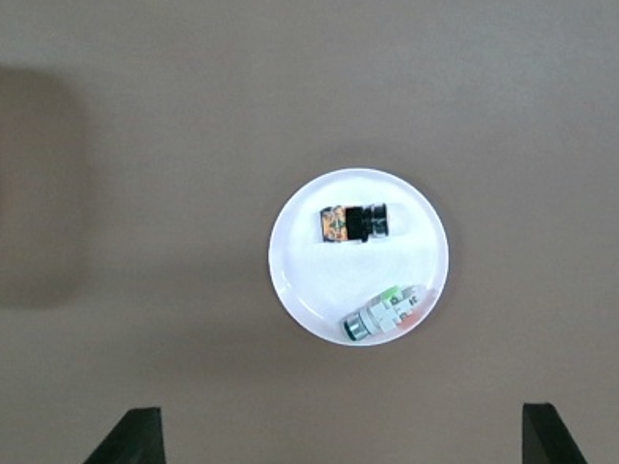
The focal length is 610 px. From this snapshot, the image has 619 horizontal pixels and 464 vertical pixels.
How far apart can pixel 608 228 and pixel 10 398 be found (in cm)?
67.2

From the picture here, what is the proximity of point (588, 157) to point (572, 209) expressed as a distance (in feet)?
0.183

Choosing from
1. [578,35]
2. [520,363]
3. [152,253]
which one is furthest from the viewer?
[152,253]

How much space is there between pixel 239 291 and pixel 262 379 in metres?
0.099

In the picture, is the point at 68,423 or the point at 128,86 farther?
the point at 68,423

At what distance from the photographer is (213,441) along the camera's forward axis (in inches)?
27.37

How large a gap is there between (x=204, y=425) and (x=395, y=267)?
10.73 inches

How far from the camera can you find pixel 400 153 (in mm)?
621

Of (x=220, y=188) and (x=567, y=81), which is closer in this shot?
(x=567, y=81)

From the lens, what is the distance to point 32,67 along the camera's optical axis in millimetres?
665

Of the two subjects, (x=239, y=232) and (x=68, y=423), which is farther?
(x=68, y=423)

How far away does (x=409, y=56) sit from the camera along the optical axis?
1.986 feet

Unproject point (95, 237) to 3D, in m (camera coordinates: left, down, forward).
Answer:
(0.225, 0.005, 0.682)

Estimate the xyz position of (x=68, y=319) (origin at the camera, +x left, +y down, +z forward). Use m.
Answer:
(0.257, 0.093, 0.700)

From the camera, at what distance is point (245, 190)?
65.1cm

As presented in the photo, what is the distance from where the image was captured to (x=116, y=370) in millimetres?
700

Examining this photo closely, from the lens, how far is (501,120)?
0.601 m

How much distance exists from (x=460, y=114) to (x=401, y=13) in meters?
0.118

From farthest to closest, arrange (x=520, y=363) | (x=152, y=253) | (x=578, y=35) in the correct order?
1. (x=152, y=253)
2. (x=520, y=363)
3. (x=578, y=35)

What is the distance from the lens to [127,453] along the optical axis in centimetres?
13.7

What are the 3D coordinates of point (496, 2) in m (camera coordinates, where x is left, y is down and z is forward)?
(-0.188, -0.231, 0.584)

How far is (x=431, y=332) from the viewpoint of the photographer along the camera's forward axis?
643mm

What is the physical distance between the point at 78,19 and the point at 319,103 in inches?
10.47
